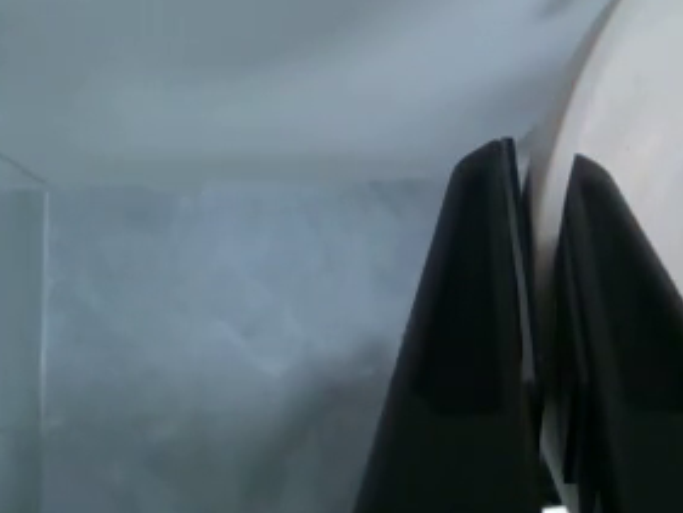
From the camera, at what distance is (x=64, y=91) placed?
1.638 ft

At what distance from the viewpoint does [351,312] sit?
0.859 meters

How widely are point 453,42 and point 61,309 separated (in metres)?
0.549

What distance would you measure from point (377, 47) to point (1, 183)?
435 millimetres

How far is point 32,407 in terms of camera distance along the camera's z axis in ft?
2.661

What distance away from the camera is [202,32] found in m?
0.410

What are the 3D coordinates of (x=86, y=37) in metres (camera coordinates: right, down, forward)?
(-0.125, -0.110, 0.416)

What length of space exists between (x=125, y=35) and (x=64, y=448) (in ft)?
1.769

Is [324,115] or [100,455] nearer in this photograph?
[324,115]

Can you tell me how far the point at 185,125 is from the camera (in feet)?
1.932

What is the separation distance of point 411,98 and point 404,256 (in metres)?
0.356

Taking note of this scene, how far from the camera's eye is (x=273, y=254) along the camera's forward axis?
2.793 ft

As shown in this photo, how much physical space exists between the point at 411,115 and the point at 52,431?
1.640ft

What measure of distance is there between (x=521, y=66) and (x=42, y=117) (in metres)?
0.317

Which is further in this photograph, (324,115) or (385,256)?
(385,256)

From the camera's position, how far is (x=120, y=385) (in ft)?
2.750

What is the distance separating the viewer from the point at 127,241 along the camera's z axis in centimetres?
84.0

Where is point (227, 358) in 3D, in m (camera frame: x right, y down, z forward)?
(-0.111, 0.103, 0.847)

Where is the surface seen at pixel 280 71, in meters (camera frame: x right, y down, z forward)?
(-0.033, -0.108, 0.471)

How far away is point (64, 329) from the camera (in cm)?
83.1
